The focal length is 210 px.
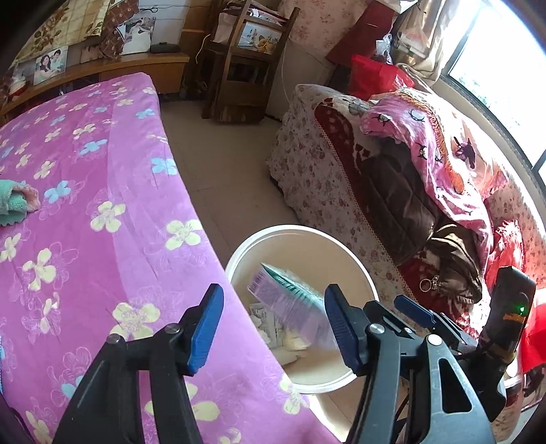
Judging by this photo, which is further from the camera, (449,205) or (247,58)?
(247,58)

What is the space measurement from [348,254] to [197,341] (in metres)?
0.327

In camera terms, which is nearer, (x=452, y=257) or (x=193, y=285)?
(x=193, y=285)

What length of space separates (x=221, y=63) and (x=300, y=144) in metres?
0.741

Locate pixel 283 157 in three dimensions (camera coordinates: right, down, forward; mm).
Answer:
(46, -317, 819)

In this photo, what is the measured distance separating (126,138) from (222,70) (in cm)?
100.9

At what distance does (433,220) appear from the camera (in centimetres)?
42.9

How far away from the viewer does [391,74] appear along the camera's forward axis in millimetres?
555

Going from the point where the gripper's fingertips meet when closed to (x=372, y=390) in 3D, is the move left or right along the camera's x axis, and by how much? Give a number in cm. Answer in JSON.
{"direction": "right", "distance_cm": 3.0}

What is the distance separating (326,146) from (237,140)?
661 millimetres

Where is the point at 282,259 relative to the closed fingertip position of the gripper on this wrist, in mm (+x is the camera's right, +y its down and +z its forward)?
(19, 12, 259)

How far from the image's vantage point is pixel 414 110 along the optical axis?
39.3 centimetres

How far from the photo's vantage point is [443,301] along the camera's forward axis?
1.228ft

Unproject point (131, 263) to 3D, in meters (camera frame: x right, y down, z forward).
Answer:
(-0.114, 0.023, 0.142)

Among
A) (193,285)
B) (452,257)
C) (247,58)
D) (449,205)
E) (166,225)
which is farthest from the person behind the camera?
(247,58)

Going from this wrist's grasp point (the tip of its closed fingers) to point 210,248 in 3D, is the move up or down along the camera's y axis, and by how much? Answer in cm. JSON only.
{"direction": "up", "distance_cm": 2.3}

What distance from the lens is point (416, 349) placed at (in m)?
0.066

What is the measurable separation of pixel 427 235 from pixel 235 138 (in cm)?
107.0

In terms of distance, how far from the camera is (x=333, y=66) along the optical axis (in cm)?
104.2

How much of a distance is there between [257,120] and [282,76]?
0.372 meters

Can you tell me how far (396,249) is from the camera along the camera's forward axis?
461 millimetres

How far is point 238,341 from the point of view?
0.463 feet

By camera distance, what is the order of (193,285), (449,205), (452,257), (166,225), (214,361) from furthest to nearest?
(449,205)
(452,257)
(166,225)
(193,285)
(214,361)

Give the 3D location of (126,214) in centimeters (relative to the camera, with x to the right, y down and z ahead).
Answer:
(-13.8, -1.9, 16.2)

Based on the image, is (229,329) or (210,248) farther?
(210,248)

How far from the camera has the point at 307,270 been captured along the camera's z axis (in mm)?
409

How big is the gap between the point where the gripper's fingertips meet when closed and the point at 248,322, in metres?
0.047
